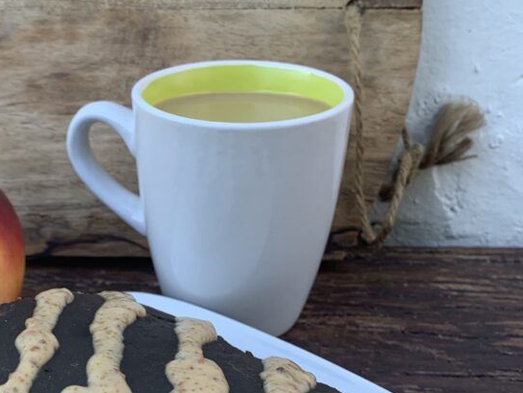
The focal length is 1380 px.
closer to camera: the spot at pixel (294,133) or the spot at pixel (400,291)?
the spot at pixel (294,133)

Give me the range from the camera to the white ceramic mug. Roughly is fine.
around 483 mm

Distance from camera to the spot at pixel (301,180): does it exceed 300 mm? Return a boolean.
true

